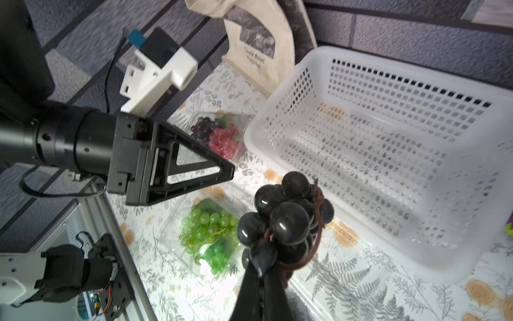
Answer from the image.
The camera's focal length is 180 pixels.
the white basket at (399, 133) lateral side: Right
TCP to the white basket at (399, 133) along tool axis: 28.6 centimetres
